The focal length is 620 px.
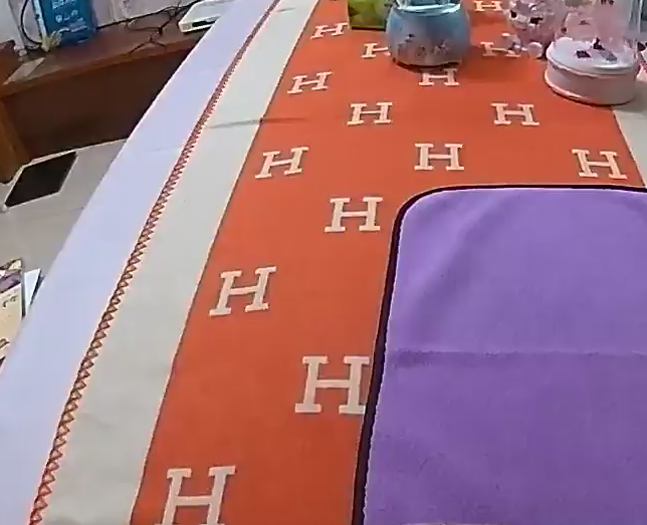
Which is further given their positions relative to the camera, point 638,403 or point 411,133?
point 411,133

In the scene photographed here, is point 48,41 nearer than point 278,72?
No

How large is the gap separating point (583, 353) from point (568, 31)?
404 mm

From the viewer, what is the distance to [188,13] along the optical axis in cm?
215.3

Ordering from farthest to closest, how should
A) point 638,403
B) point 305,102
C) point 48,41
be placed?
point 48,41 > point 305,102 > point 638,403

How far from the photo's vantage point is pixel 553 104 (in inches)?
24.58

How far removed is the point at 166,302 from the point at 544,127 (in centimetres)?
39.7

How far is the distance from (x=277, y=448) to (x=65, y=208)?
1956 millimetres

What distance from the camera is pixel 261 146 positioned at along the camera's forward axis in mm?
634

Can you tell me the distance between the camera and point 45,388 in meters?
0.44

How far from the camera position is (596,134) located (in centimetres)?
57.2

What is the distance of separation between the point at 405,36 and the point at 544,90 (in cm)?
17.3

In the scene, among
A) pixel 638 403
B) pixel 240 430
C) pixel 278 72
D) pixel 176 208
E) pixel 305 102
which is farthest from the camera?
pixel 278 72

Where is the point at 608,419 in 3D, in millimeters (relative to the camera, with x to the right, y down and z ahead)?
(171, 91, 335)

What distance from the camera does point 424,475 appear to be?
13.01 inches

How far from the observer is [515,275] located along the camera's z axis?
433 millimetres

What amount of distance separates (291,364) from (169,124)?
16.31 inches

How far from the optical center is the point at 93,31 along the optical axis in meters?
2.36

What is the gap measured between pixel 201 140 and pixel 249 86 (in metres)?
0.12

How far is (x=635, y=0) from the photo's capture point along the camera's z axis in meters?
0.56

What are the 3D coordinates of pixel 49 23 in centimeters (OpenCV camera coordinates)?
(-116.4, -103.6, 229.3)

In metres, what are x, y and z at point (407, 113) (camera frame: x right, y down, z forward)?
(0.084, -0.158, 0.638)

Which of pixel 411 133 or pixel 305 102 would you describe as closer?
pixel 411 133
